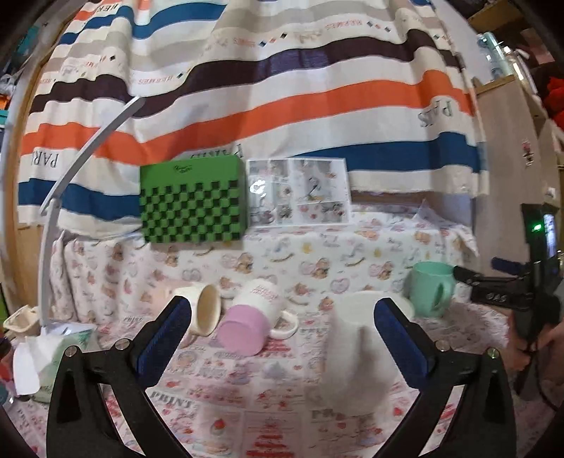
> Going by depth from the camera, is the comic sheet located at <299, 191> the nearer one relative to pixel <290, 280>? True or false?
False.
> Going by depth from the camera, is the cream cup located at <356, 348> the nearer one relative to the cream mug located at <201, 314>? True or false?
True.
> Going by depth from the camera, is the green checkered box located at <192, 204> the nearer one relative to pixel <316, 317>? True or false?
True.
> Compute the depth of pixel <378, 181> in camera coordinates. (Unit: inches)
16.8 inches.
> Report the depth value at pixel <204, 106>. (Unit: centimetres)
35.0 centimetres.
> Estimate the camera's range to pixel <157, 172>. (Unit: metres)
0.295 metres.
